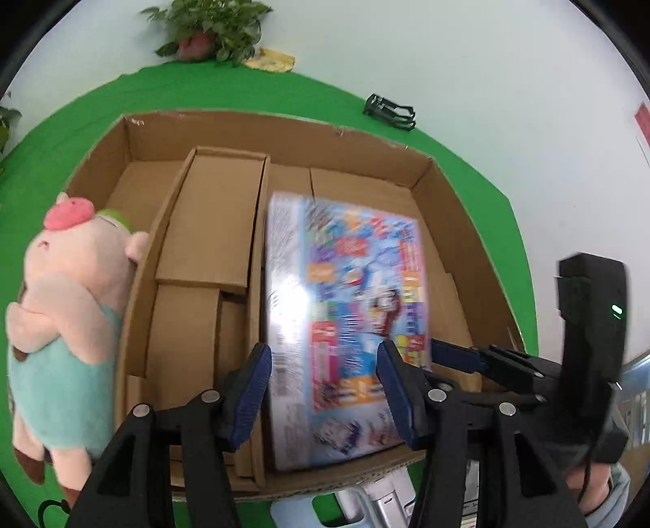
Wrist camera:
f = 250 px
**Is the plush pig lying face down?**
No

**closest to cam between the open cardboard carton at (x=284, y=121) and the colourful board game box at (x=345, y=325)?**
the colourful board game box

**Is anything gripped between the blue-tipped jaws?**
No, nothing is gripped

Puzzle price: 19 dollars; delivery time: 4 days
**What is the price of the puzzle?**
19 dollars

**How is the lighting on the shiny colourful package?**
The light is bright enough to leave a white glare on the package's left side.

